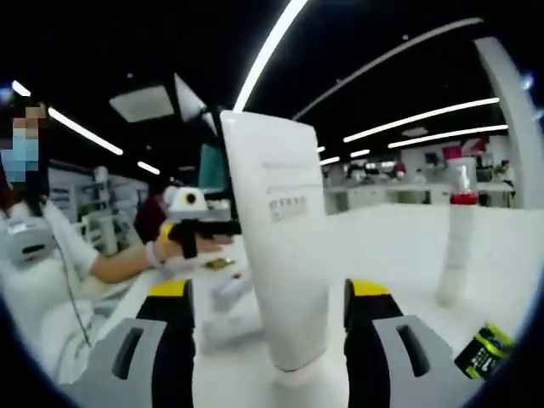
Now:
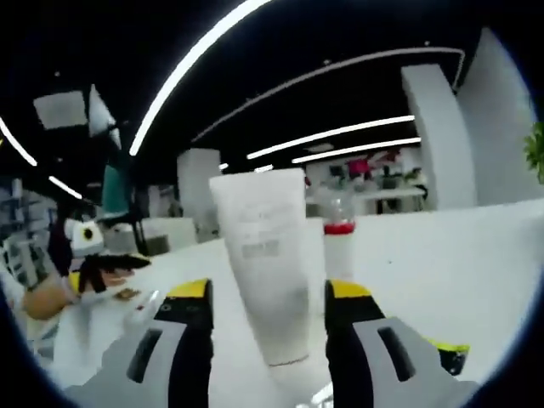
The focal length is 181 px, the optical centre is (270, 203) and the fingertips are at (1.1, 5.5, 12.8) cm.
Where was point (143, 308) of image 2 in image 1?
[240, 277]
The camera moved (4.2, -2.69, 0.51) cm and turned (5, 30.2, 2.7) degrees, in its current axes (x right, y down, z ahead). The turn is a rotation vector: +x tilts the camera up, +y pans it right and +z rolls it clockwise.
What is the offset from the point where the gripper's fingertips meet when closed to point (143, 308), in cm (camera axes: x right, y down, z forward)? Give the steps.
In image 1: (240, 277)
Lens distortion: too large to triangulate
Estimated depth ~ 18.8 cm
Right of the camera ~ -19.5 cm
Down from the camera ~ 16.1 cm
From the fingertips = (right, down, depth) - fingertips = (-19.5, 16.1, 18.8) - (1.1, 5.5, 12.8) = (-20.6, 10.6, 6.0) cm
Between the fingers? no
